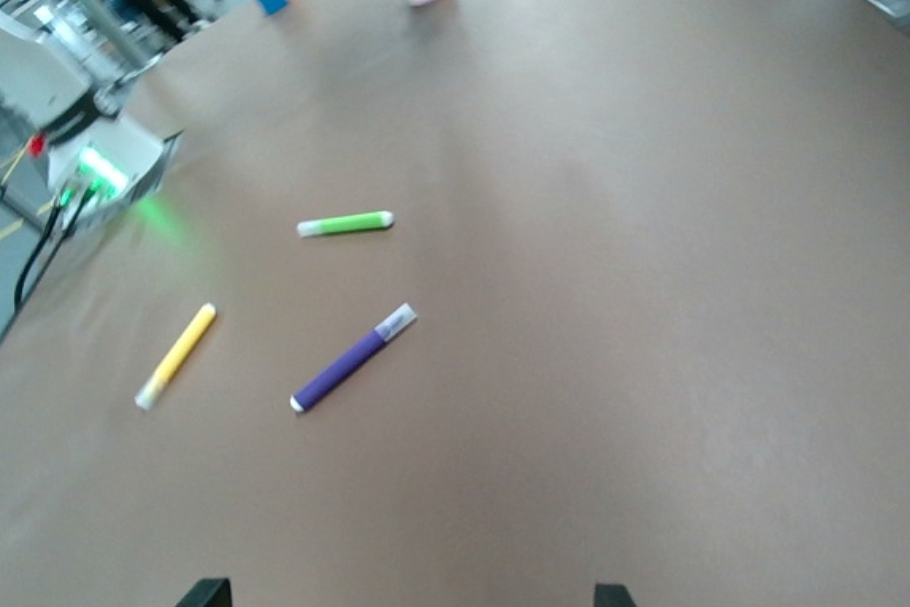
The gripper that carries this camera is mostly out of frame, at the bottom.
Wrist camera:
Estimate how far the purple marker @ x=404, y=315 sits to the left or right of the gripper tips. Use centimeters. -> Left 3.3 cm
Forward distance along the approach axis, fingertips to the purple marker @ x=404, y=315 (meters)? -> 0.377 m
